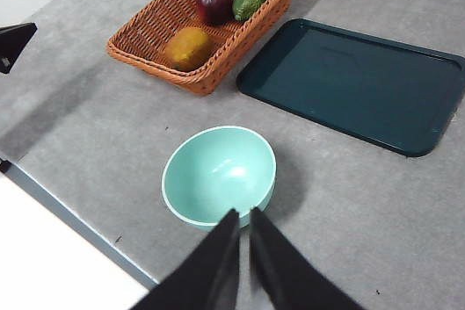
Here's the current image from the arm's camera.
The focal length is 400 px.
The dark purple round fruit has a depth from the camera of 60 centimeters.
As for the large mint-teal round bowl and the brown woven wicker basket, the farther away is the brown woven wicker basket.
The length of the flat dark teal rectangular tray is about 27 centimeters.
